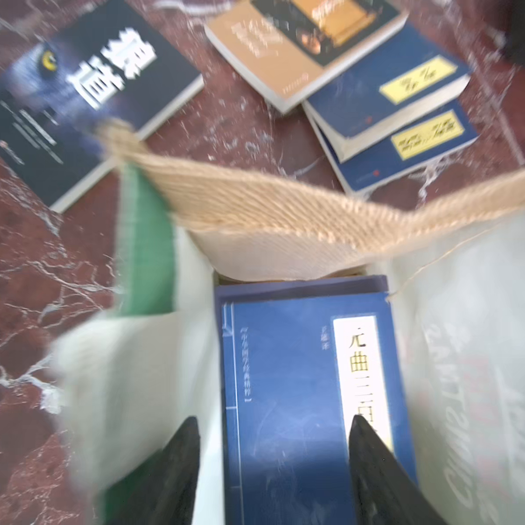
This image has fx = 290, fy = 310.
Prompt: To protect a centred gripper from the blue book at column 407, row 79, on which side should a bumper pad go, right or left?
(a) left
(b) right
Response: (b)

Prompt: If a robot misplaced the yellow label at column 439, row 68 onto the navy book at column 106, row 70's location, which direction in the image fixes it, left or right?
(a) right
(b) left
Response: (a)

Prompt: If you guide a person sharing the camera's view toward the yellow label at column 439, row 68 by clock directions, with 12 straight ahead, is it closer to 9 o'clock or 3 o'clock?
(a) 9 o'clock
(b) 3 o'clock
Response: (b)

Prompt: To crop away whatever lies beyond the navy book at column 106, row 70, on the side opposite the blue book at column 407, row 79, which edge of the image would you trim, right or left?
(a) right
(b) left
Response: (b)

